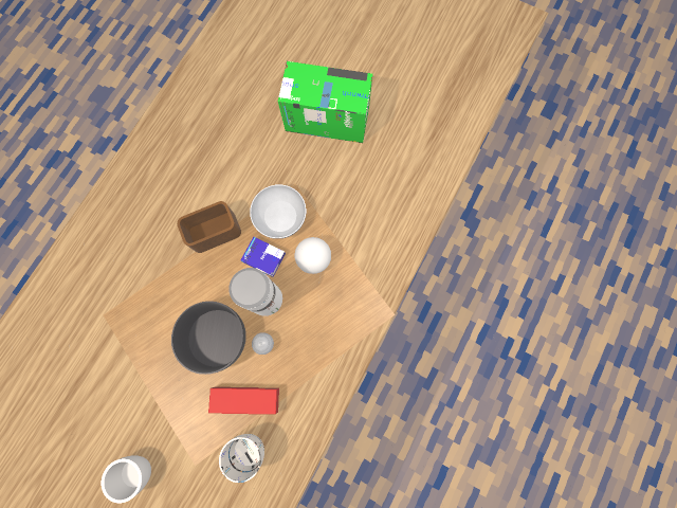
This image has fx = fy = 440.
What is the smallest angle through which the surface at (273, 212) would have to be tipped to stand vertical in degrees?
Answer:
about 90°
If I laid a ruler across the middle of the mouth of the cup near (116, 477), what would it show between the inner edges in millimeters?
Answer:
about 47 millimeters
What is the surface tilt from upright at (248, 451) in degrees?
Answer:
about 90°
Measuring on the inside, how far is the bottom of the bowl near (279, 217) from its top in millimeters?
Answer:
about 27 millimeters
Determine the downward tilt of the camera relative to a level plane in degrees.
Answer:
about 78°
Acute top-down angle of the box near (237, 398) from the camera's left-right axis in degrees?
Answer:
about 1°
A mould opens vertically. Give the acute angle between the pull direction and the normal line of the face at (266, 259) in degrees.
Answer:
about 0°
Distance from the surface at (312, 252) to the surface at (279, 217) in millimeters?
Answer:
about 107 millimeters
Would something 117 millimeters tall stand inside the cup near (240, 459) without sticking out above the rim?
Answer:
no
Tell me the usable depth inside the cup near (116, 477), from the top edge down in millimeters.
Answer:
about 40 millimeters
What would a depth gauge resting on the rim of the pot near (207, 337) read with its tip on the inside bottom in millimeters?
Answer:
about 48 millimeters
